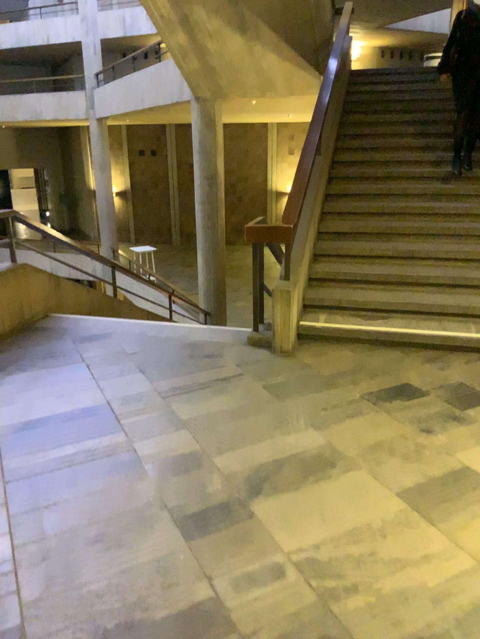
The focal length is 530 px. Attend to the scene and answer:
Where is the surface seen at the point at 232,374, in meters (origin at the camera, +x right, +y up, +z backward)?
(-0.04, -0.41, -3.54)

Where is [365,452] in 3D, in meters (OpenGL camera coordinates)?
(0.63, -0.69, -2.63)

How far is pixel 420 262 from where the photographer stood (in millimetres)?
4547

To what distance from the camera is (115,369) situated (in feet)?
12.0

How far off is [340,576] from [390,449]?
0.91m

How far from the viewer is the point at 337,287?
4441 mm

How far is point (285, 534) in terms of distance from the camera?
2.08m

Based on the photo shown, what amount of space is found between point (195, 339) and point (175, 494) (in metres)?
1.90

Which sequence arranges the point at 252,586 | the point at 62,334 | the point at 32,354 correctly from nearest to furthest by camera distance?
the point at 252,586 → the point at 32,354 → the point at 62,334

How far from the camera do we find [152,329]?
14.3 feet

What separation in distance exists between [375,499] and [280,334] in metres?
1.65

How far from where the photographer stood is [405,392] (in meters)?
3.27

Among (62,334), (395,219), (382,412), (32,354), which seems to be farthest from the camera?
(395,219)

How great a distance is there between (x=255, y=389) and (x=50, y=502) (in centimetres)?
143

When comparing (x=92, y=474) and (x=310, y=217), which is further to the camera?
(x=310, y=217)

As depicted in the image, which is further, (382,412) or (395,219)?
(395,219)

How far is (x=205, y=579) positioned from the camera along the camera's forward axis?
1.87 m

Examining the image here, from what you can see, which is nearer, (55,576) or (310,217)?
(55,576)

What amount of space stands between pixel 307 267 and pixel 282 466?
2.39m

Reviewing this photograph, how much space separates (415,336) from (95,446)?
2486 millimetres

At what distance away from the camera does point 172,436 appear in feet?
9.12

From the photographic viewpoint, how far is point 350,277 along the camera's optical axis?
450cm

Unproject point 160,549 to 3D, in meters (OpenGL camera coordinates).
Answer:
(-0.30, -0.90, -2.01)
